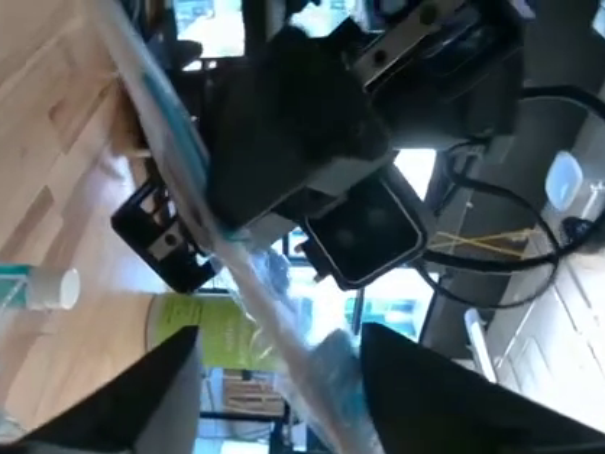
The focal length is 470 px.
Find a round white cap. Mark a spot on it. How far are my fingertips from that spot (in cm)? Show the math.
Where the fingertips would meet: pixel (288, 340), depth ~ 10.9 cm
Round white cap: pixel (52, 291), depth ~ 24.3 cm
Ahead = object depth - fingertip depth = 24.3 - 10.9 = 13.4 cm
Right of the fingertips ~ -11.0 cm
Down from the fingertips ~ -0.2 cm
Straight-line distance = sqrt(ahead**2 + right**2 + down**2) = sqrt(13.4**2 + (-11.0)**2 + (-0.2)**2) = 17.3 cm
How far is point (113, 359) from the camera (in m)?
0.54
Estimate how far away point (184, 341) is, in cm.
9.4
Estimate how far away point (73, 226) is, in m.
0.43
